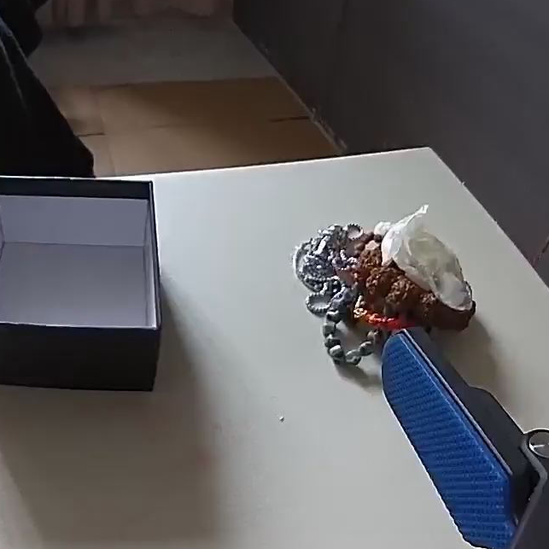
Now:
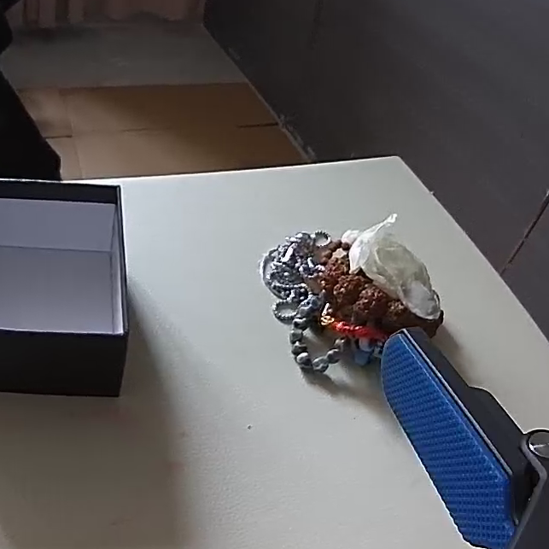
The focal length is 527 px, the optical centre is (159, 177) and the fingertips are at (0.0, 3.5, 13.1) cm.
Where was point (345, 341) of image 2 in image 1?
[377, 333]
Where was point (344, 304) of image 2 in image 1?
[376, 296]
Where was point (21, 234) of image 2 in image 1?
[55, 231]
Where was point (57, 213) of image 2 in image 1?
[90, 209]
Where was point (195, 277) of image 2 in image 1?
[229, 271]
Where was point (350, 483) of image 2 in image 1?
[379, 475]
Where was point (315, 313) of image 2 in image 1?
[348, 306]
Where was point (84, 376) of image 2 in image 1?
[117, 370]
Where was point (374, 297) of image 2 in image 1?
[406, 289]
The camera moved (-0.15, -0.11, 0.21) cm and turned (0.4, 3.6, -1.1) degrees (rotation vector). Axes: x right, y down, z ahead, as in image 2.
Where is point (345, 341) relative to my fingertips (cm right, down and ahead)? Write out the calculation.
Match in image 1: (377, 333)
Lens distortion: too large to triangulate
Estimated depth ≈ 29.2 cm
Right of the camera ≈ 11.2 cm
Down from the camera ≈ 9.8 cm
Offset = (right, down, depth) - fingertips = (11.2, 9.8, 29.2) - (0.0, 3.5, 13.1) = (11.2, 6.3, 16.1) cm
If I closed now, would that point be between the fingertips? no
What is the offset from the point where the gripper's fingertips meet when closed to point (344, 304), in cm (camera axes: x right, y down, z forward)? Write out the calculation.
Match in image 1: (376, 296)
Lens distortion: too large to triangulate
Estimated depth ≈ 29.8 cm
Right of the camera ≈ 11.2 cm
Down from the camera ≈ 7.6 cm
Offset = (right, down, depth) - fingertips = (11.2, 7.6, 29.8) - (0.0, 3.5, 13.1) = (11.2, 4.1, 16.7) cm
If I closed now, would that point be between the fingertips? no
